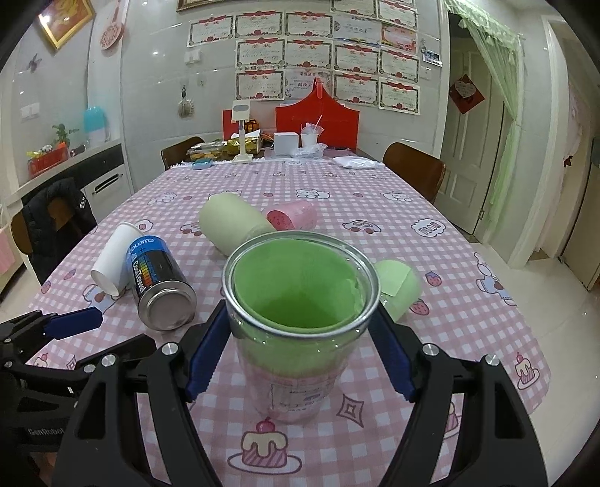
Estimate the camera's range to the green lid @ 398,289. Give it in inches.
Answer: 7.9
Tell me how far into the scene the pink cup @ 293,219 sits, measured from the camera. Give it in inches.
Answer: 12.7
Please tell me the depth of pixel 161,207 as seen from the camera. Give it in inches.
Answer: 18.1
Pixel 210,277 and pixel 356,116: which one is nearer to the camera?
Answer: pixel 210,277
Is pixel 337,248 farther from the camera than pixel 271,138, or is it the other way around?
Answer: pixel 271,138
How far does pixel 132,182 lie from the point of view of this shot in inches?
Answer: 50.6
